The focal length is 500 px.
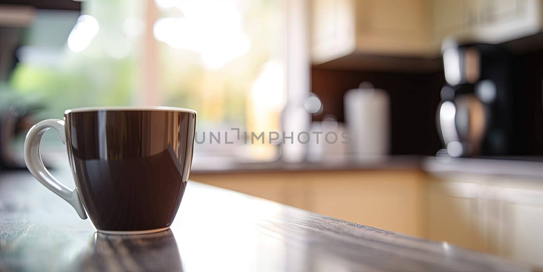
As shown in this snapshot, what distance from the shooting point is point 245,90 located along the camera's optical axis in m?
3.09

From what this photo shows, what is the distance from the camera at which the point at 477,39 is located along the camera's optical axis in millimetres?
2615

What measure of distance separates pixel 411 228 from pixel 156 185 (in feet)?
7.77

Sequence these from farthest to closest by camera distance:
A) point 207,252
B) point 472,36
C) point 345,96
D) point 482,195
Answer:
point 345,96 > point 472,36 > point 482,195 > point 207,252

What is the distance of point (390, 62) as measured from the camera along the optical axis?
312 centimetres

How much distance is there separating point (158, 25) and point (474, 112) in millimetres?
1756

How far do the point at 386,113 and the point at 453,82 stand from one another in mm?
681

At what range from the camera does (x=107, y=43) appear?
9.19ft

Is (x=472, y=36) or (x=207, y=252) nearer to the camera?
(x=207, y=252)

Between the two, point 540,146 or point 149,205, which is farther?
point 540,146

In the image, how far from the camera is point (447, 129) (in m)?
2.55

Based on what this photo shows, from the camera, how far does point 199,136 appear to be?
2.96 metres

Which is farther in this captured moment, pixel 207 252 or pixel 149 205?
pixel 149 205

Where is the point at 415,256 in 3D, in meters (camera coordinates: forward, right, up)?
(0.27, 0.08, -0.07)

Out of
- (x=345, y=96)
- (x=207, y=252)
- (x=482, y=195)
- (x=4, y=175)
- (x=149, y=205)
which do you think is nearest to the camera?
(x=207, y=252)

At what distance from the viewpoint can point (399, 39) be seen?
2885 mm

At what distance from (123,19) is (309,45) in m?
1.09

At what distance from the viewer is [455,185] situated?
2.31 meters

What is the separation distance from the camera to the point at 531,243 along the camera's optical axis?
1931mm

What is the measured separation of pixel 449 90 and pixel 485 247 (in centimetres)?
79

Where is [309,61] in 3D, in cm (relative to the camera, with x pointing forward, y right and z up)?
(305, 23, 45)

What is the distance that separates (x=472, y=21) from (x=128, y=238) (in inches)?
104

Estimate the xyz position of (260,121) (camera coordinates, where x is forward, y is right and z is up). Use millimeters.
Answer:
(3088, -66, 86)
